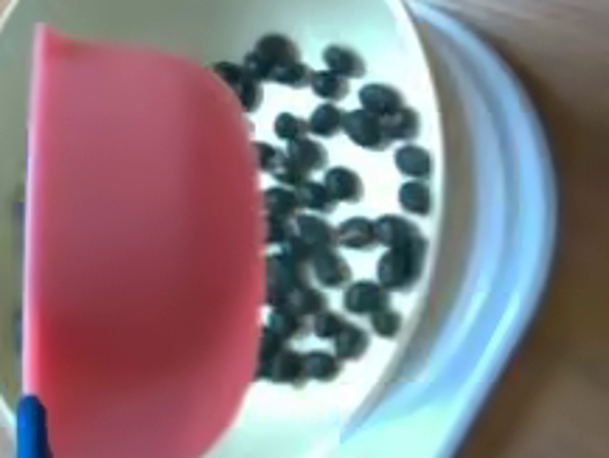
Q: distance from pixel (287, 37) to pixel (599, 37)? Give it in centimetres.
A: 8.7 centimetres.
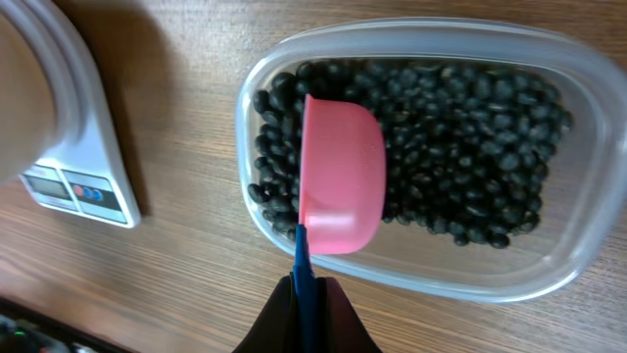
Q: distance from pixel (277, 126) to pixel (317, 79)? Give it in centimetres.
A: 3.0 centimetres.
